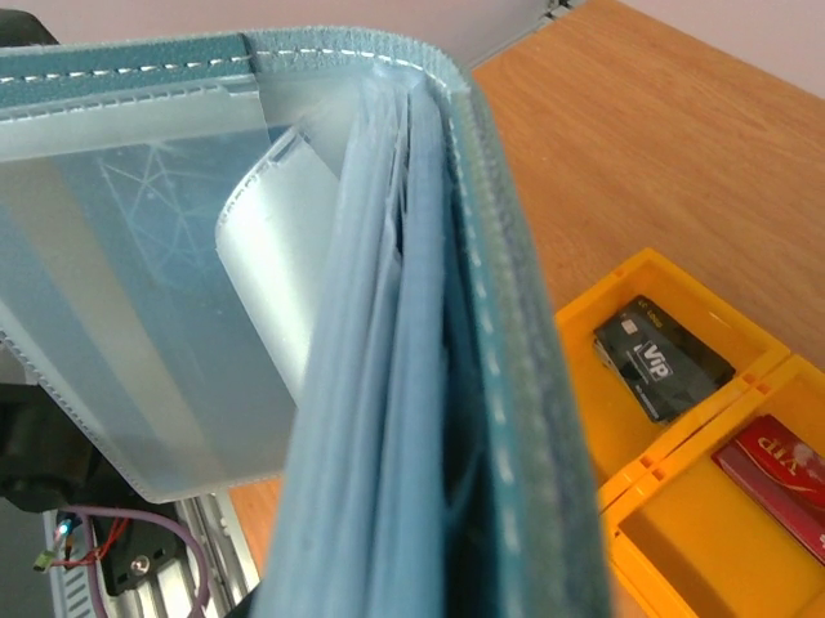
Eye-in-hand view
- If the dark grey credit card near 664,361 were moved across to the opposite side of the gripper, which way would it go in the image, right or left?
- left
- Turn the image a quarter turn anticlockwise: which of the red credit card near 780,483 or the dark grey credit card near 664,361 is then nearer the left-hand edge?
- the dark grey credit card
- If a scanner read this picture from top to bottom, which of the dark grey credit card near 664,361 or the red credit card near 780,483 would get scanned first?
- the dark grey credit card
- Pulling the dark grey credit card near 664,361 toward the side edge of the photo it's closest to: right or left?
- right
